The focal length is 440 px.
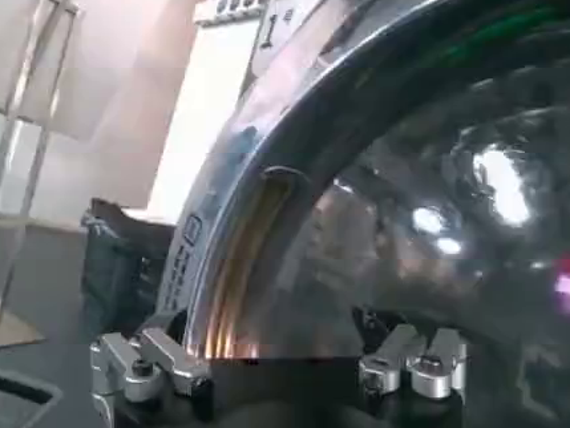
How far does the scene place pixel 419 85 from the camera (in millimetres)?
294

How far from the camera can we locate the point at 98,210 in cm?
174.5

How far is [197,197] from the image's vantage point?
34.2cm

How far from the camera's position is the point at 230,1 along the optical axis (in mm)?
1800

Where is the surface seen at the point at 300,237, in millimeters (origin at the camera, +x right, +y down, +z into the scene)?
(12, 19, 362)

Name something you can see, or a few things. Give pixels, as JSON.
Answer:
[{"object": "chrome ring", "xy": [222, 214]}]

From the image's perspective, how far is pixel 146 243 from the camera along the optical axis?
161.2 cm

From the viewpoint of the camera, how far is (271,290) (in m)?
0.367

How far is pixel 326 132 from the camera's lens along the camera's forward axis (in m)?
0.315

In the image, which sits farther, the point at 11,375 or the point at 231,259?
the point at 11,375

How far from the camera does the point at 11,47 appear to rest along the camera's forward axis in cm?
114.6

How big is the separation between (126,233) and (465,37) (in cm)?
154.9

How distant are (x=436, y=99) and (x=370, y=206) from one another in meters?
0.094

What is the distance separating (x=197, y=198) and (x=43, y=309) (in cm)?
162.6

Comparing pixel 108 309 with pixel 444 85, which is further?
pixel 108 309

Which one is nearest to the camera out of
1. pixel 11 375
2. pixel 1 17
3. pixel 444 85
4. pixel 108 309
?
pixel 444 85

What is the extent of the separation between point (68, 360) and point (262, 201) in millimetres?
1286

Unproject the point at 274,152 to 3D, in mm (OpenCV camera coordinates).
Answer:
(-8, -43, 310)
